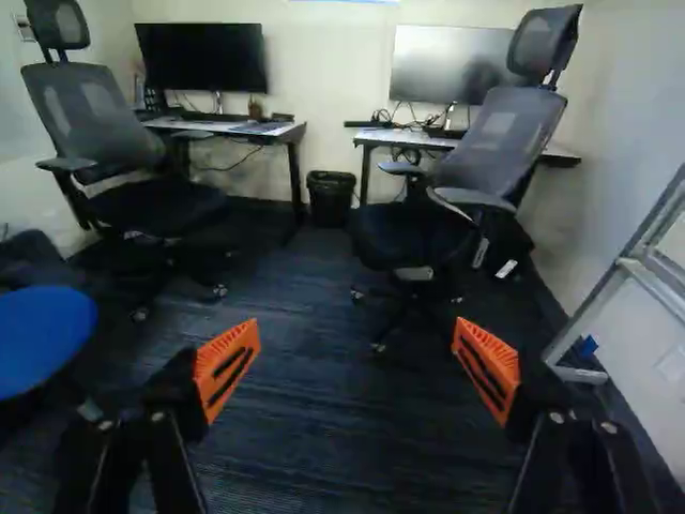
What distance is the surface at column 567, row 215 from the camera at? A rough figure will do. The surface at column 567, row 215 lies at roughly 55 inches from the camera.
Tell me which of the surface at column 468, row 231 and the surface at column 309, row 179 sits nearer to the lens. From the camera's viewpoint, the closer of the surface at column 468, row 231 and the surface at column 309, row 179 is the surface at column 468, row 231.
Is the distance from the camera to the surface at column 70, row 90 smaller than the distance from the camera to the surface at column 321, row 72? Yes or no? Yes
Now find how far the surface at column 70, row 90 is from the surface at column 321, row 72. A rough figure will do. distance from the surface at column 321, row 72 to the surface at column 70, row 90 is roughly 52 inches
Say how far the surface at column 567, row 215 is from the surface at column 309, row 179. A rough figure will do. The distance of the surface at column 567, row 215 from the surface at column 309, row 179 is about 66 inches.
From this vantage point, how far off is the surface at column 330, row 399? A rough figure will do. In camera coordinates, the surface at column 330, row 399 has a depth of 40 inches.
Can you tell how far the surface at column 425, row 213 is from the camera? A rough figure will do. Seen from the camera, the surface at column 425, row 213 lies at a depth of 45 inches.
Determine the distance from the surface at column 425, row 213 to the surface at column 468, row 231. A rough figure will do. A straight line from the surface at column 425, row 213 to the surface at column 468, row 231 would be 8 inches long.
